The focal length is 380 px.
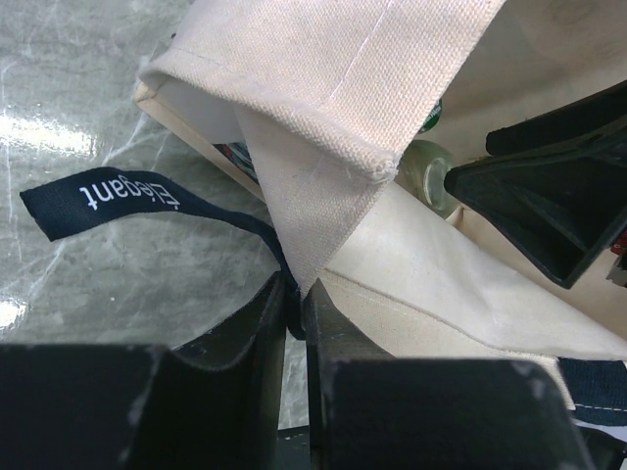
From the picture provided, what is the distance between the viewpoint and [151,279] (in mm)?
287

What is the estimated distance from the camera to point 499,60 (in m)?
0.27

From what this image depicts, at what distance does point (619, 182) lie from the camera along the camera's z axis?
14.1cm

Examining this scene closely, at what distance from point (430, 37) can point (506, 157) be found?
0.11 meters

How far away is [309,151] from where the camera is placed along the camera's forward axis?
0.344ft

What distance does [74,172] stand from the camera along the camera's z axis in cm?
25.8

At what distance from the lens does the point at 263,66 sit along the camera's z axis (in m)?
0.11

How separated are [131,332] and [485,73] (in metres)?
0.33

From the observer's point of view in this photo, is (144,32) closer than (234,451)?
No

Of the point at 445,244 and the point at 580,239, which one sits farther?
the point at 445,244

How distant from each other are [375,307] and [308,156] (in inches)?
3.12

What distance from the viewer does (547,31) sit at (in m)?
0.23

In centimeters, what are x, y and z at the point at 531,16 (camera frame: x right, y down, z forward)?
(12.6, -12.8, 21.8)

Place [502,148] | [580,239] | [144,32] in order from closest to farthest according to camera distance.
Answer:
1. [580,239]
2. [502,148]
3. [144,32]

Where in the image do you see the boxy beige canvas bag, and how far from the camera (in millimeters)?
(343, 70), 99 millimeters

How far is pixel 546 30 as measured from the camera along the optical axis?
0.23 m

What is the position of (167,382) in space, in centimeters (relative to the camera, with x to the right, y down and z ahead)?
(-1.5, 1.5, 4.0)

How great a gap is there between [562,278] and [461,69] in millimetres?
190
